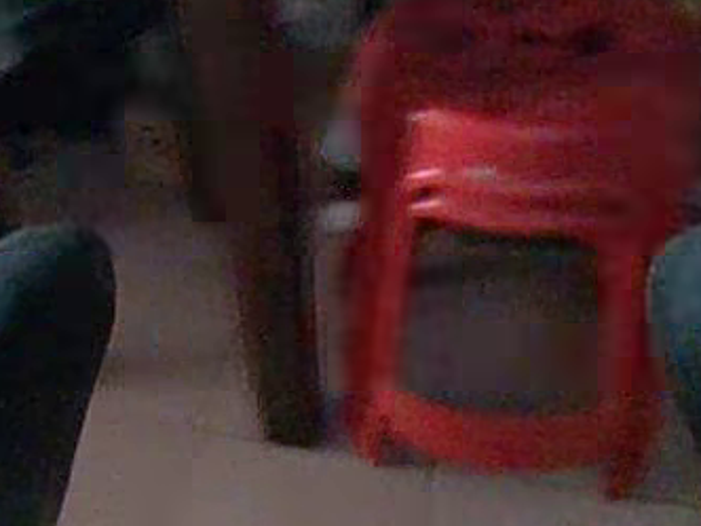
> Which of these two is further from the camera: point (442, 484), point (653, 212)?
point (442, 484)
> What's the camera's distance to point (374, 495), in inches?
36.4
> Which is further into the scene, point (389, 216) or point (191, 427)?
point (191, 427)
> What's the camera depth reading for point (362, 406), in inches?
35.8
> Let me know the depth of point (34, 110). Use inches.
34.8
